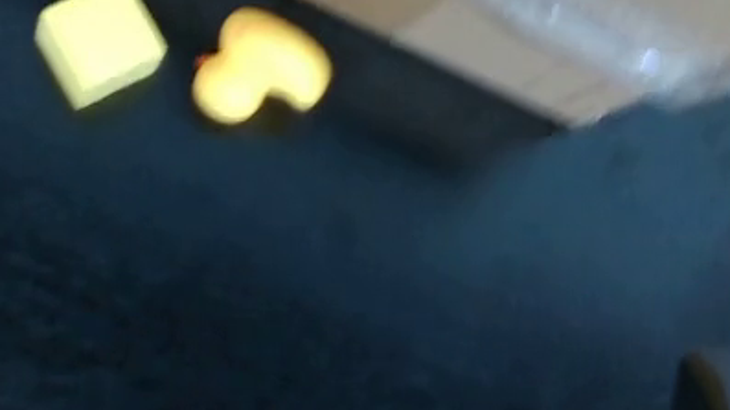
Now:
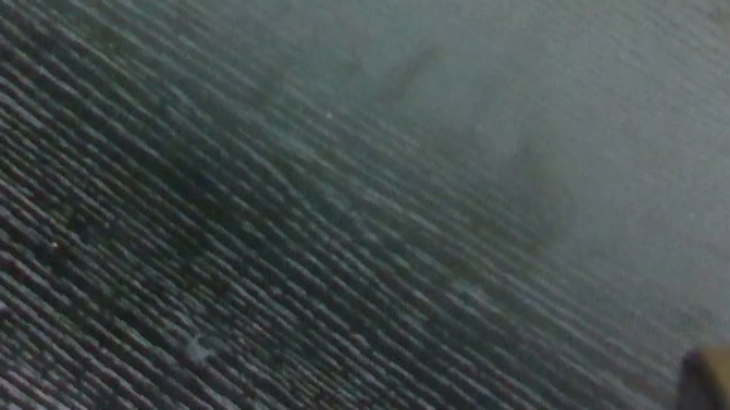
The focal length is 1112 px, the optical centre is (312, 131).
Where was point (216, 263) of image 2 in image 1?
out of view
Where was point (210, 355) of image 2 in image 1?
out of view
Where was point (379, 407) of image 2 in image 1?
out of view
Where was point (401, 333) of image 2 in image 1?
out of view
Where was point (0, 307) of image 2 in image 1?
out of view
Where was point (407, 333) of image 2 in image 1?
out of view
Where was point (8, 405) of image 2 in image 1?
out of view
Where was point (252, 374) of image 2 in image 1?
out of view
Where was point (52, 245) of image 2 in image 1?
out of view
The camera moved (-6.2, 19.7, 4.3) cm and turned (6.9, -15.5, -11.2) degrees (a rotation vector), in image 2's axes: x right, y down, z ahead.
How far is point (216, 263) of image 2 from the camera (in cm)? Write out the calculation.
Match in image 1: out of view, so can't triangulate
Estimated depth: about 35.7 cm
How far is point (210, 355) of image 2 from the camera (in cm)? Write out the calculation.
Match in image 1: out of view, so can't triangulate
Estimated depth: about 34.9 cm
